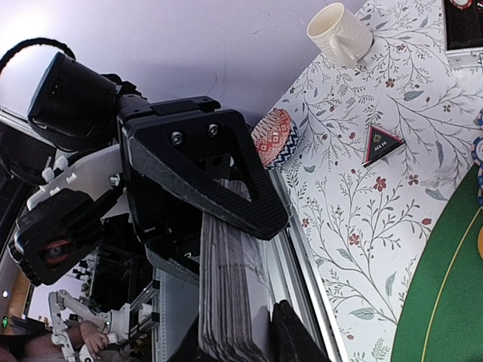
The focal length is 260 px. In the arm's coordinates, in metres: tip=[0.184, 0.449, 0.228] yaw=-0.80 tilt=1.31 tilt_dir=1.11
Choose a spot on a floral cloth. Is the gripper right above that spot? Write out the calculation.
Floral cloth: pixel (367, 219)
Spot straight below the gripper: (412, 313)
Error right in the image ~ -0.022 m
Error up in the image ~ 0.128 m
Image right, in the arm's axes = (cos(yaw), sin(yaw)) = (cos(-0.80), sin(-0.80)) = (0.697, -0.717)
Image up, in the arm's axes = (-sin(yaw), cos(yaw)) = (0.717, 0.697)
Move = error right * image right + error up * image up = -0.022 * (0.697, -0.717) + 0.128 * (0.717, 0.697) = (0.076, 0.105) m
Target = tip + move = (0.184, 0.449) + (0.076, 0.105) = (0.260, 0.554) m
Length of the move = sqrt(0.076**2 + 0.105**2) = 0.130 m
Lined up (within 0.02 m)? 0.130 >= 0.02, so no
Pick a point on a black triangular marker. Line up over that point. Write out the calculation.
Black triangular marker: pixel (381, 142)
Spot straight below the gripper: (412, 313)
Error right in the image ~ 0.037 m (as if seen from straight overhead; perspective puts the point's pixel left of the landing spot)
Error up in the image ~ 0.211 m
Image right, in the arm's axes = (cos(yaw), sin(yaw)) = (cos(-0.80), sin(-0.80)) = (0.697, -0.717)
Image up, in the arm's axes = (-sin(yaw), cos(yaw)) = (0.717, 0.697)
Move = error right * image right + error up * image up = 0.037 * (0.697, -0.717) + 0.211 * (0.717, 0.697) = (0.177, 0.121) m
Target = tip + move = (0.184, 0.449) + (0.177, 0.121) = (0.361, 0.570) m
Length of the move = sqrt(0.177**2 + 0.121**2) = 0.214 m
Lined up already (within 0.02 m)? 0.214 >= 0.02, so no
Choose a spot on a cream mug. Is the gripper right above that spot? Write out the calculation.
Cream mug: pixel (337, 33)
Spot straight below the gripper: (412, 313)
Error right in the image ~ 0.088 m (as if seen from straight overhead; perspective puts the point's pixel left of the landing spot)
Error up in the image ~ 0.393 m
Image right, in the arm's axes = (cos(yaw), sin(yaw)) = (cos(-0.80), sin(-0.80)) = (0.697, -0.717)
Image up, in the arm's axes = (-sin(yaw), cos(yaw)) = (0.717, 0.697)
Move = error right * image right + error up * image up = 0.088 * (0.697, -0.717) + 0.393 * (0.717, 0.697) = (0.343, 0.211) m
Target = tip + move = (0.184, 0.449) + (0.343, 0.211) = (0.527, 0.660) m
Length of the move = sqrt(0.343**2 + 0.211**2) = 0.403 m
Lined up (within 0.02 m)? 0.403 >= 0.02, so no
